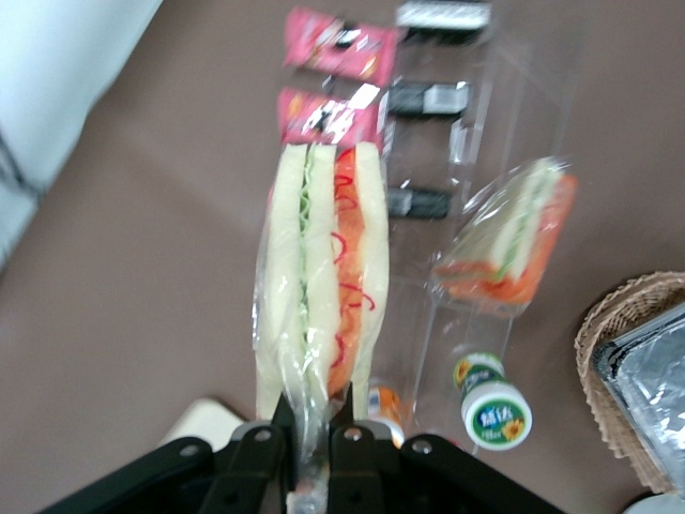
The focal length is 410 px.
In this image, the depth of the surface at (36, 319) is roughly 64.5 centimeters.
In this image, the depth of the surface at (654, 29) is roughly 46.9 centimeters.
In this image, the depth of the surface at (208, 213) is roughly 57.4 centimeters.
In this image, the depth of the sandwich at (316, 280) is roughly 13.5 centimeters.
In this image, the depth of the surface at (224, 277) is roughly 59.3 centimeters.
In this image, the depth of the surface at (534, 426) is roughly 59.4 centimeters.
